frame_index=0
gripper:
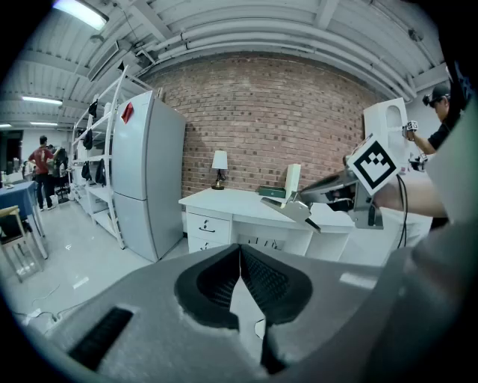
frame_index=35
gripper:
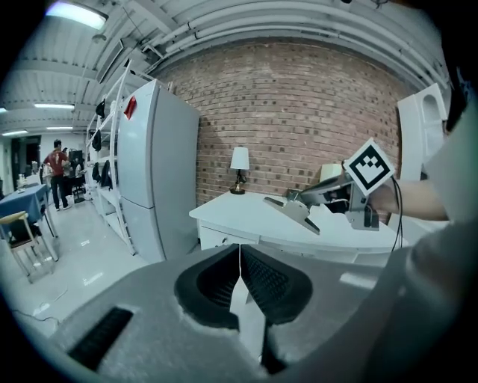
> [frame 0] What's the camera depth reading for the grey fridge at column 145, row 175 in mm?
730 mm.
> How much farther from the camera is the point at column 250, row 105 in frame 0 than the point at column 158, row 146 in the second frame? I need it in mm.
404 mm.
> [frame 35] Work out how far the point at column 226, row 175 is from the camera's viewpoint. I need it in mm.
1083 mm.
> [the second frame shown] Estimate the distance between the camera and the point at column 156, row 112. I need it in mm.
541 mm.
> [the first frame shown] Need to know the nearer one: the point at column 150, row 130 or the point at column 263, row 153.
The point at column 150, row 130.
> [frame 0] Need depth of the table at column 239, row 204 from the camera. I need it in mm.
776 mm.
